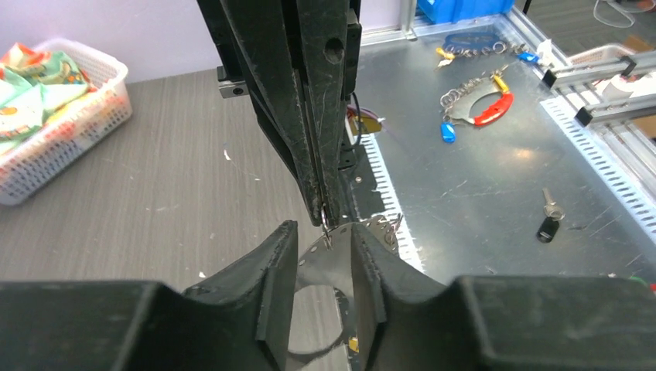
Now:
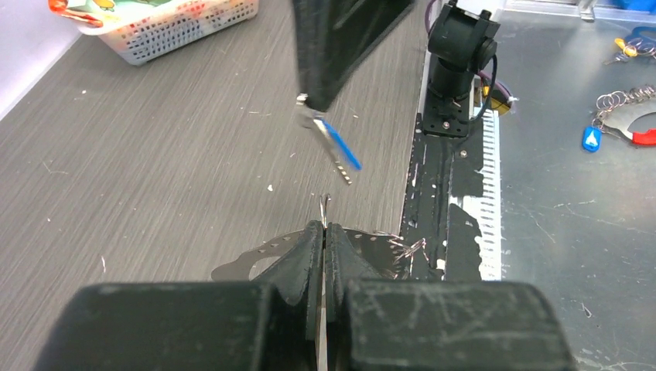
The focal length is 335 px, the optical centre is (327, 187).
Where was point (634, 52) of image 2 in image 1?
[452, 56]
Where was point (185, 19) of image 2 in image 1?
[58, 144]
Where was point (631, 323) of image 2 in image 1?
[522, 266]
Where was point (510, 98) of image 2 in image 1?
[379, 119]
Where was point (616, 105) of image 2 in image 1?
[454, 100]
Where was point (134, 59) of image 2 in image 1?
[12, 199]
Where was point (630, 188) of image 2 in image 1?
[487, 161]
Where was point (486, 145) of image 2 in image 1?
[373, 165]
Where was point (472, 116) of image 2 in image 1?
[353, 145]
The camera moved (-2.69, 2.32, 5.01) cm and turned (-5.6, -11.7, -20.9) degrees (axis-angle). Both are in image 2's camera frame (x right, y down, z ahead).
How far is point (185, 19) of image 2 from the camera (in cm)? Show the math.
Match in image 1: (58, 144)
Lens distortion: small
Without the rotation = (58, 144) rotated by (5.6, 11.7, 20.9) degrees = (183, 44)
Shift in y = 44 − 19 = 25 px
Pixels from centre = 44 − 187 = -143 px
Depth = (focal length × move down − pixels from centre × move ahead) / shift = (335 × 2.32 − (-143) × 5.01) / 25 = (777.2 − (-716.43)) / 25 = 1493.63 / 25 = 59.7 cm
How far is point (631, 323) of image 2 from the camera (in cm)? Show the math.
Match in image 1: (522, 266)
Lens distortion: small
Without the rotation = (522, 266) rotated by (5.6, 11.7, 20.9) degrees = (575, 326)
Shift in x = 575 − 631 = -56 px
Pixels from centre = 575 − 327 = 248 px
Depth = (focal length × move right − pixels from centre × move ahead) / shift = (335 × (-2.69) − 248 × 5.01) / (-56) = (-901.15 − 1242.48) / (-56) = -2143.63 / (-56) = 38.3 cm
